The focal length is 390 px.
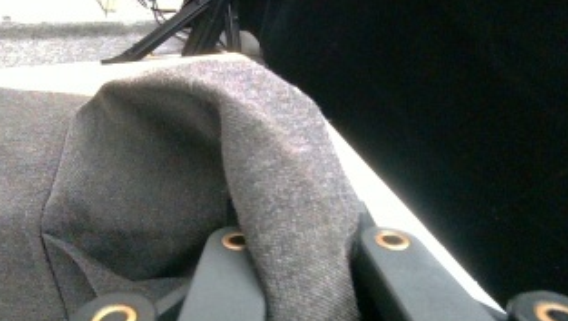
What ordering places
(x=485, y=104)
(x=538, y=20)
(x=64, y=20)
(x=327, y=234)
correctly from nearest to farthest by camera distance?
(x=327, y=234) < (x=538, y=20) < (x=485, y=104) < (x=64, y=20)

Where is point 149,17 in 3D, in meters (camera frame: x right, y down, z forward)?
(-0.532, -0.568, 1.502)

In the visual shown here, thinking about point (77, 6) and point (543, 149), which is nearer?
point (543, 149)

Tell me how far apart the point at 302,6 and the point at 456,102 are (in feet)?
2.09

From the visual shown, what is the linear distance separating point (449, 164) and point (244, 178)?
1.22m

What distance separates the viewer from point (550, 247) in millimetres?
1071

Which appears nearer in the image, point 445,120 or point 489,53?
point 489,53

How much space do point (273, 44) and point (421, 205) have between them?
2.675 ft

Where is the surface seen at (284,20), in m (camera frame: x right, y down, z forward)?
(-0.002, -0.532, 1.492)

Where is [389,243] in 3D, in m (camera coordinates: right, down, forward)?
(0.020, 0.016, 0.077)

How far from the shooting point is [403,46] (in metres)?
1.22

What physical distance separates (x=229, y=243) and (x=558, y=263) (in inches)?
48.86

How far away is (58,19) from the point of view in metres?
1.26

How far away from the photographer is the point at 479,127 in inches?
44.24

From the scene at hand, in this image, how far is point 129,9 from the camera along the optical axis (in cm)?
147.3

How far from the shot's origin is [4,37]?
111.2cm

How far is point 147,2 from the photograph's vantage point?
154.9cm

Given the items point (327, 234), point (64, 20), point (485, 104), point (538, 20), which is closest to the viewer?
point (327, 234)

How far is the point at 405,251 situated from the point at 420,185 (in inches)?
49.88

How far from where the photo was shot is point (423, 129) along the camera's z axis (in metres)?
1.23

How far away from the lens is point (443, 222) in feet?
4.10

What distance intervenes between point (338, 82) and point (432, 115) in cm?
34.5

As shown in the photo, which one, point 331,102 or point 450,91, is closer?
point 450,91
